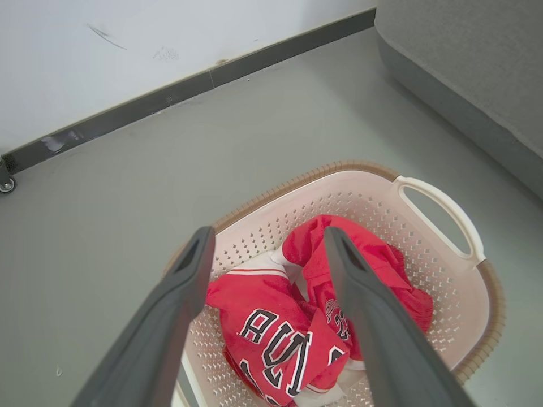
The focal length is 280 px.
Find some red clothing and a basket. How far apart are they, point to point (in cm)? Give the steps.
Red clothing: pixel (253, 297), depth ≈ 30.4 cm
Basket: pixel (440, 265), depth ≈ 30.1 cm
Difference in the image plane ≈ 21.0 cm
Depth difference = 30.4 - 30.1 = 0.3 cm
Straight-line distance = √(difference in the image plane² + depth difference²) = √(21.0² + 0.3²) = 21.0 cm
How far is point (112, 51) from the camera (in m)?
0.500
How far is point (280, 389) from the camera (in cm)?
24.3
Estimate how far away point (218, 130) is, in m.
0.589
